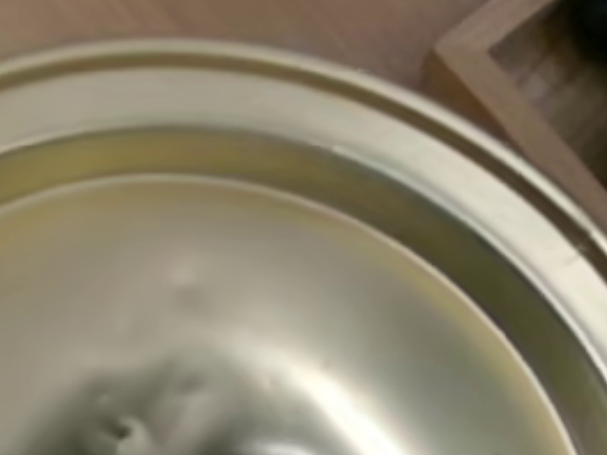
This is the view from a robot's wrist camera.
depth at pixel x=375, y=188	0.135 metres
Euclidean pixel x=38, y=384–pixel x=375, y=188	0.057 metres
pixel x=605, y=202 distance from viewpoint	0.188 metres
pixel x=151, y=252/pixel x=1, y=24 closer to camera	pixel x=151, y=252
